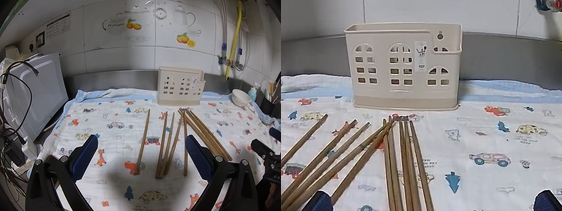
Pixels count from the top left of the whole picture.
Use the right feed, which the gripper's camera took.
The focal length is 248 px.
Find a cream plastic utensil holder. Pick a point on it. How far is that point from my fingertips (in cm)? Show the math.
Where the fingertips would meet: at (433, 191), depth ≈ 12.9 cm
Cream plastic utensil holder: at (405, 65), depth ≈ 39.1 cm
Forward = object depth − fingertip depth = 39.1 − 12.9 = 26.2 cm
Right of the fingertips ≈ -4.3 cm
Down from the fingertips ≈ -13.0 cm
Straight-line distance = √(forward² + right² + down²) = √(26.2² + (-4.3)² + (-13.0)²) = 29.6 cm
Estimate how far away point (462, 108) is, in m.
0.443
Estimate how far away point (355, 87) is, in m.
0.426
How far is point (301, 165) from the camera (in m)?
0.305
